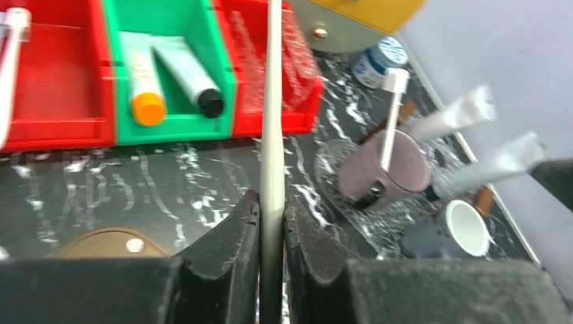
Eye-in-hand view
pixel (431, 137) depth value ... 48.2 cm
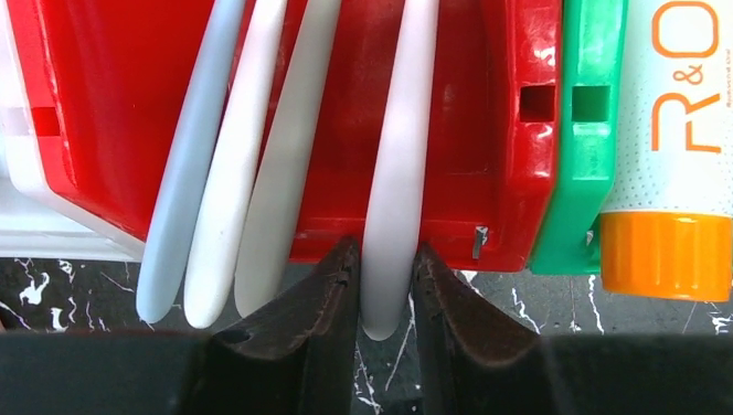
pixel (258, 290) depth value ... 14.4 cm
